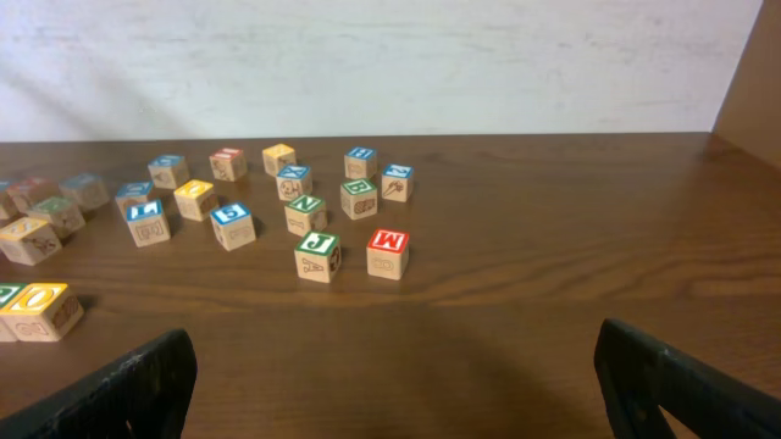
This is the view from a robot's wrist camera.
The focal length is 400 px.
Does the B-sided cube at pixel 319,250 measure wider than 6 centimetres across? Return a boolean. false
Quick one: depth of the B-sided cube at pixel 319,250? around 32.8 centimetres
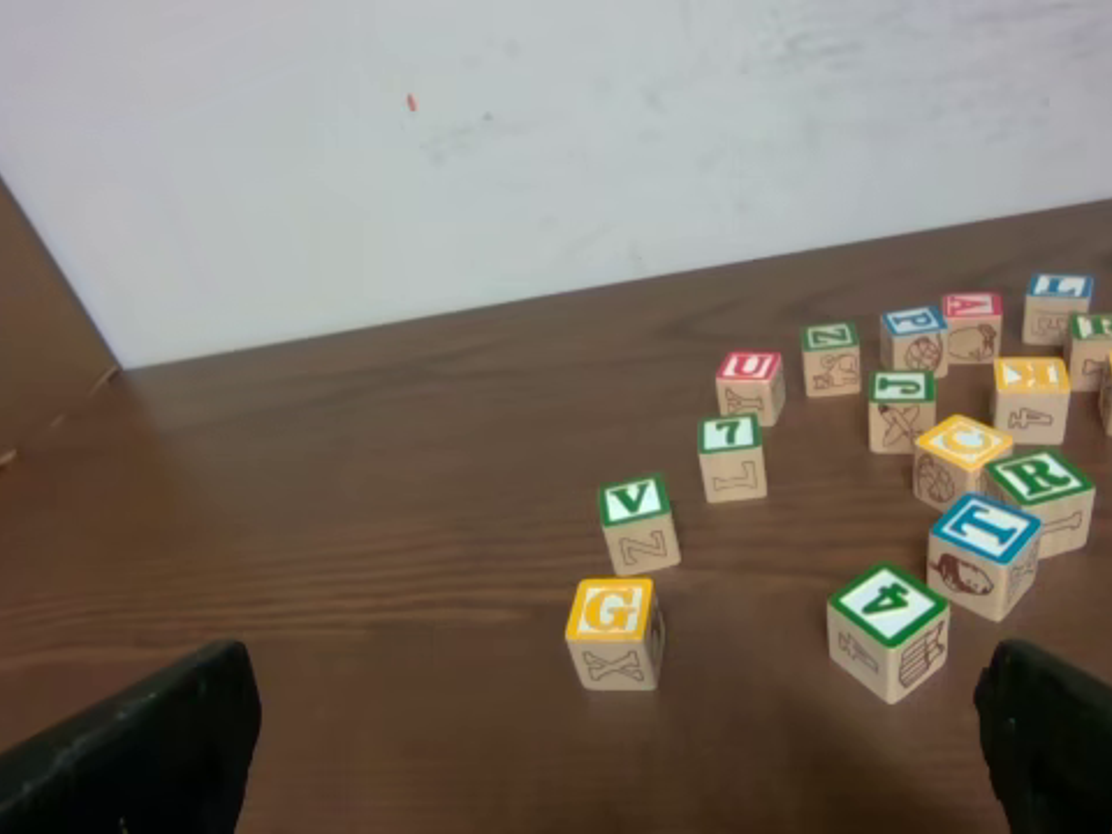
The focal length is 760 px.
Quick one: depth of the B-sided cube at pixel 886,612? around 25.6 centimetres
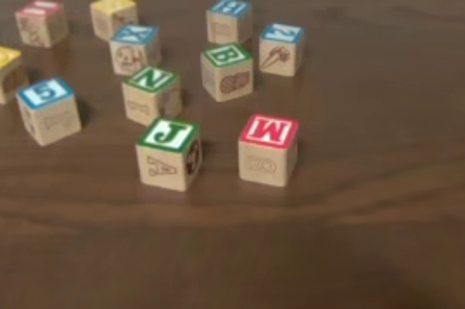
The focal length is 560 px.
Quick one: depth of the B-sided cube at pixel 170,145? around 32.7 centimetres
